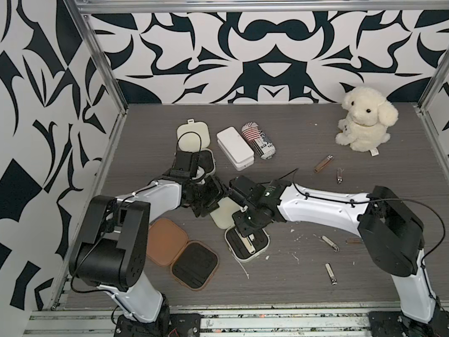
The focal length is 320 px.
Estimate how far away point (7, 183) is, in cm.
70.4
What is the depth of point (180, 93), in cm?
123.5
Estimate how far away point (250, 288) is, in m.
0.824
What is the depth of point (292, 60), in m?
1.128
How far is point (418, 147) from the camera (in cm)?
111.9
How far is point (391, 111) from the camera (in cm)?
94.5
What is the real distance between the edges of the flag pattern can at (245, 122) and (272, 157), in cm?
16.3
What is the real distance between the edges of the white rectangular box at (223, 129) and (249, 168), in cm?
16.2
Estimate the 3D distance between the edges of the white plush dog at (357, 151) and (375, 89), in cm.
22.5
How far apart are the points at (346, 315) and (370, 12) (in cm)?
86.7
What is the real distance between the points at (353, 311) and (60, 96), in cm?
97.4
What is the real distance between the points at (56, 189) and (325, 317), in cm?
79.9
